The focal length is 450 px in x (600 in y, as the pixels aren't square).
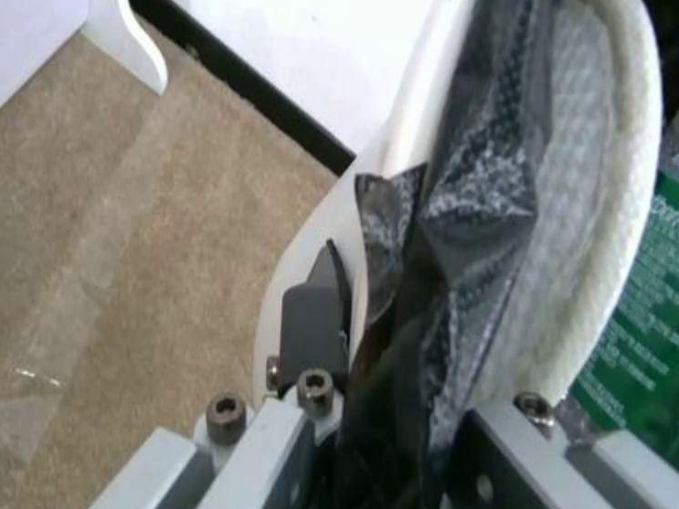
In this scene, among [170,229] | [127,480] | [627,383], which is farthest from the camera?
[170,229]

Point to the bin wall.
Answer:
(406, 132)

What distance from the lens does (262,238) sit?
70.8cm

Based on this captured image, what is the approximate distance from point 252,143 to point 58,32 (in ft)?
1.038

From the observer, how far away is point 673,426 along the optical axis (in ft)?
0.446

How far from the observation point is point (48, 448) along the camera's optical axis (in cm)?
41.6

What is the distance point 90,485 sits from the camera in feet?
1.388

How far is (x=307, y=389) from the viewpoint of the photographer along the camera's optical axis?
0.095m

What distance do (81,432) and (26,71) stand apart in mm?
355

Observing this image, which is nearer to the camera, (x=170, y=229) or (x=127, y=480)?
(x=127, y=480)

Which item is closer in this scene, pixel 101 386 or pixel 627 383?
pixel 627 383

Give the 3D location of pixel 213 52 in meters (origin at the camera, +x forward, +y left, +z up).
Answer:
(0.787, 0.224, 0.269)

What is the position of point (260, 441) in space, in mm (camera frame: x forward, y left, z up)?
(79, 14, -25)

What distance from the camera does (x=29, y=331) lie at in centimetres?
44.9

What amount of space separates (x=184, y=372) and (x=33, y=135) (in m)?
0.299

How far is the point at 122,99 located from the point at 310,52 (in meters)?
0.314

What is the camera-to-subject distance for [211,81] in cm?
79.2

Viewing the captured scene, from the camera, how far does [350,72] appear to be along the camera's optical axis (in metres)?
0.789
